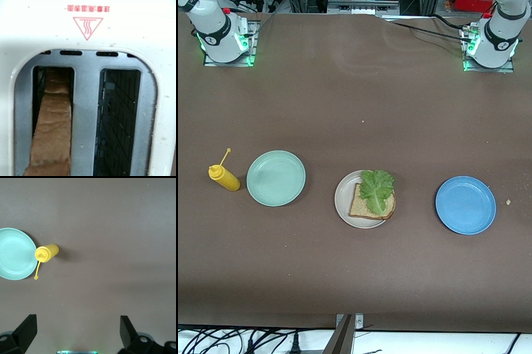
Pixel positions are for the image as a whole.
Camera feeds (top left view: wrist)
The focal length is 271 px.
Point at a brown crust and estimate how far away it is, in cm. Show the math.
Location: (49, 155)
Edge pixels: (29, 159), (69, 161)
Span in pixels = sqrt((69 - 29)^2 + (161 - 159)^2) = 40 px
Actual span ≈ 1.8 cm
Depth = focal length * actual span / span in pixels = 271 * 1.8 / 40 = 12.2 cm
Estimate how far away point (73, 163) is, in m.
0.183
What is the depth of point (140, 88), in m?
0.170
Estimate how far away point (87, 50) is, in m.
0.163
